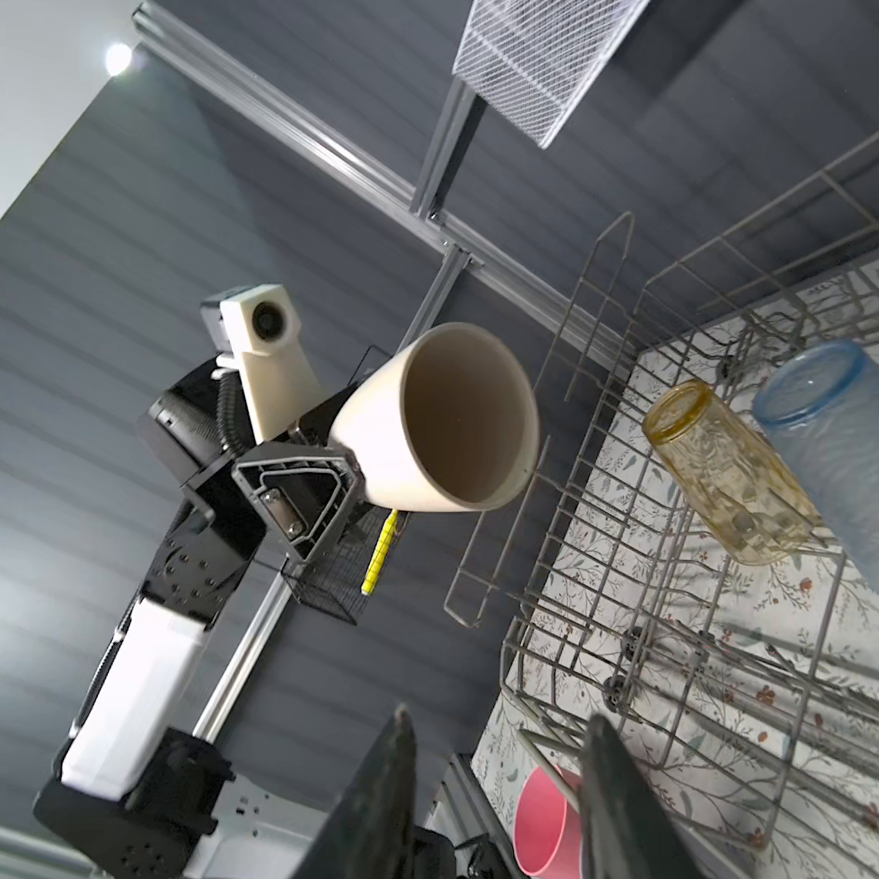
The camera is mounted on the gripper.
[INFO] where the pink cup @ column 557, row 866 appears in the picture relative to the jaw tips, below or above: below
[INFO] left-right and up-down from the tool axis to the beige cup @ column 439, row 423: left: 34mm, down: 22mm
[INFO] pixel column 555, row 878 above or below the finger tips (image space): below
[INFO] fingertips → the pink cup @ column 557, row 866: 413mm
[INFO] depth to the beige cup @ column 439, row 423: 270mm
